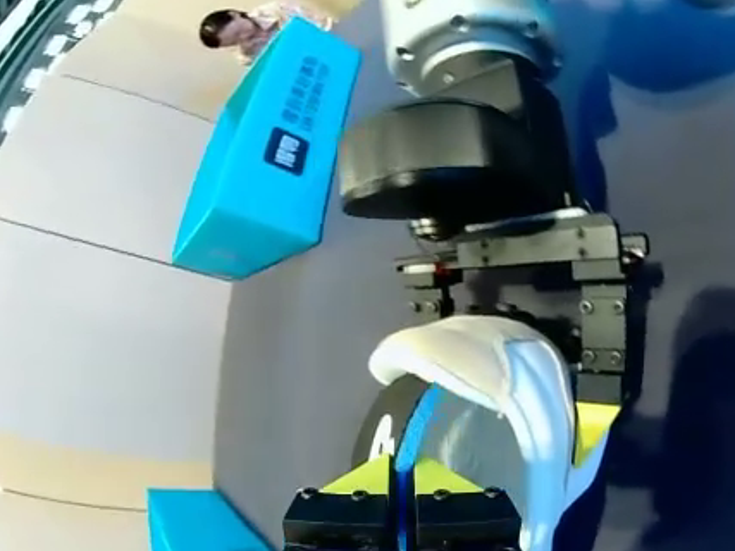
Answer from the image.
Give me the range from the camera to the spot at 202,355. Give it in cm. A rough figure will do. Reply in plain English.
144 centimeters from the camera.
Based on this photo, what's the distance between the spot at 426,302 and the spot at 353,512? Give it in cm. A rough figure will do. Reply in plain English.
It comes to 13 centimeters.
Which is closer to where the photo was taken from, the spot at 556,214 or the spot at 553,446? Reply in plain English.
The spot at 553,446 sits closer.
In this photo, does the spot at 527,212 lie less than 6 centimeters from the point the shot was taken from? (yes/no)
no
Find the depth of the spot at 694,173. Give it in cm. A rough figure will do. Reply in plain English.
Its depth is about 14 centimeters.
